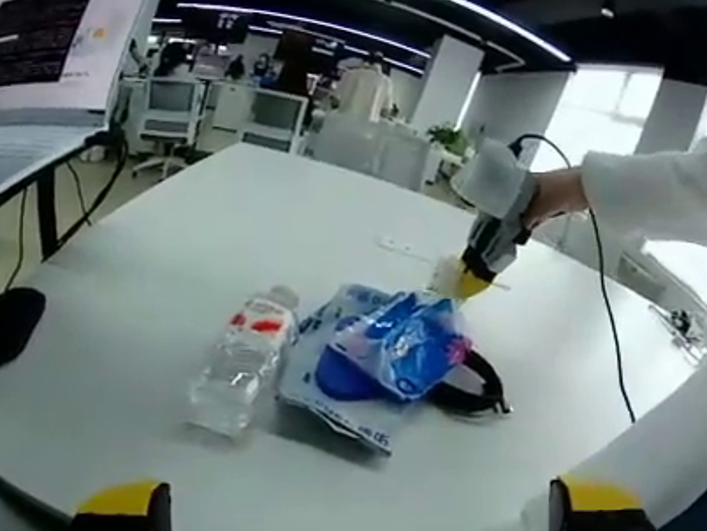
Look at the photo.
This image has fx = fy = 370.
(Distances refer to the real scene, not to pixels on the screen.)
1. I'd like to know the distance between the spot at pixel 574,201 and the spot at pixel 134,282.
499 mm
2. Estimate how far from the lens the spot at pixel 134,282 is.
372 mm
3. What depth would a depth sensor at the camera report for the spot at pixel 472,264?
443 mm
4. The spot at pixel 549,317 from the spot at pixel 554,34, distance?
4675 mm
